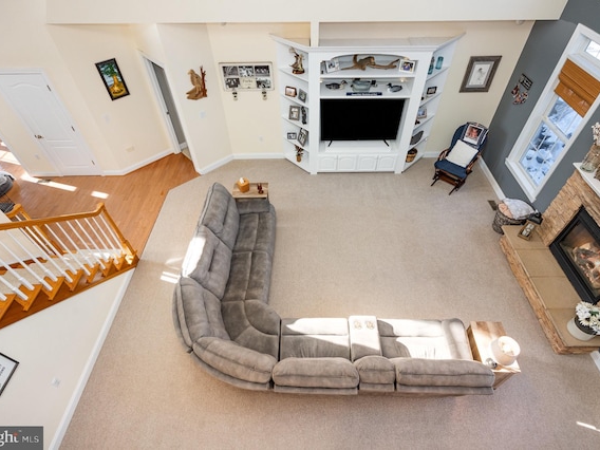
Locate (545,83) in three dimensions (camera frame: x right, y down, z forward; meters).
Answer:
(3.50, -2.01, 4.56)

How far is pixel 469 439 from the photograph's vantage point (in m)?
3.15

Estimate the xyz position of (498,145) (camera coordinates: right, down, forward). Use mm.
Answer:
(3521, -1415, 5713)

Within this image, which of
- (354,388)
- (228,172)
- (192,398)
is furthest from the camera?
(228,172)

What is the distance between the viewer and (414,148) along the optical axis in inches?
242

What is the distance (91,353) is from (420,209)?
16.6 ft

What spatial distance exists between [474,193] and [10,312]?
649 centimetres

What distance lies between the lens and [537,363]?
364 cm

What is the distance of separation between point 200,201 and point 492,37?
5.43 m

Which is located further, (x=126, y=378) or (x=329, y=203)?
(x=329, y=203)

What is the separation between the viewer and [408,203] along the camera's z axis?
5627 millimetres

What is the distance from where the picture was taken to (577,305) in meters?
3.56

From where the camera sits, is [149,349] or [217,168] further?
[217,168]

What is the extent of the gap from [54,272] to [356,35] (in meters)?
5.11

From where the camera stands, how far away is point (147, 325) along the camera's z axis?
13.5 ft

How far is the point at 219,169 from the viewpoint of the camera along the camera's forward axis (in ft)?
21.4

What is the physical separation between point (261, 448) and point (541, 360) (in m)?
3.22

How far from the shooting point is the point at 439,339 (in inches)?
139

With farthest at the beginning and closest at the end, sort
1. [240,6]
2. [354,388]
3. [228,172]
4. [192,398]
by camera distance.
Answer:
1. [228,172]
2. [240,6]
3. [192,398]
4. [354,388]

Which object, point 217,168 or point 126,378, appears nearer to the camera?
point 126,378

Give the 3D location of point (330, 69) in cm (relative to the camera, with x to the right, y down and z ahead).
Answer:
(47, -242, 506)

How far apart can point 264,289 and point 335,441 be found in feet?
5.74

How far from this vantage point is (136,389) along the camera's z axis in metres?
3.60
